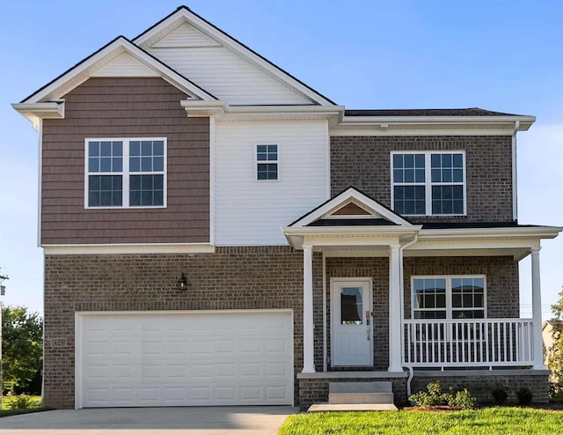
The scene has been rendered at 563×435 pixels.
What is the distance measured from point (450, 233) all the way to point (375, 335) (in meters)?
2.98

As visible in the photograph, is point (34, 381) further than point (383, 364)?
Yes

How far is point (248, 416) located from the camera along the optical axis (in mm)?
15578

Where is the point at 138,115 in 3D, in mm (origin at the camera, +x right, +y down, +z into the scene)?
(-3121, -2218, 18297)

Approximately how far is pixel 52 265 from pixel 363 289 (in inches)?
271

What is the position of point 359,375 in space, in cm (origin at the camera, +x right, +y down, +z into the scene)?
(153, 309, 1642)

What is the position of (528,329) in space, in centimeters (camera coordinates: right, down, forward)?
(510, 232, 1731)

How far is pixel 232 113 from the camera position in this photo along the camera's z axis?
18484 millimetres

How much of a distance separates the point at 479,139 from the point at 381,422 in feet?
28.3

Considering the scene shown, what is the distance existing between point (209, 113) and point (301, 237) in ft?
11.5

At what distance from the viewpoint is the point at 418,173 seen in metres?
19.3

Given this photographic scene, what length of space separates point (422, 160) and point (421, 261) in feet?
7.61

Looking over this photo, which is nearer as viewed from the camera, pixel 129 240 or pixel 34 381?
pixel 129 240

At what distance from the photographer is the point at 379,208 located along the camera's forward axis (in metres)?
16.8

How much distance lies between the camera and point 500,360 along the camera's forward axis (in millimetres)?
18000

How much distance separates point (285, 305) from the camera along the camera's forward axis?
1828cm

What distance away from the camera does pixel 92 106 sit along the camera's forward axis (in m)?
18.4

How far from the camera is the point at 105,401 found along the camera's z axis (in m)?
18.3

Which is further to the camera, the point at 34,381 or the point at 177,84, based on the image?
the point at 34,381

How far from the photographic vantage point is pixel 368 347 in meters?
18.6

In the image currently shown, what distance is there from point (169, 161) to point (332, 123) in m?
3.78
